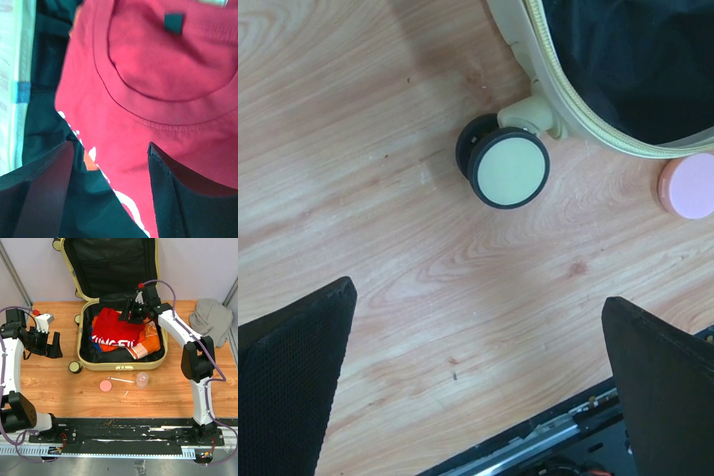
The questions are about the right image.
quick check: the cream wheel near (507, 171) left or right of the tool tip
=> Right, judging by the image.
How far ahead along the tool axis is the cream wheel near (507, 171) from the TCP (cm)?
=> Roughly 13.2 centimeters ahead of the tips.
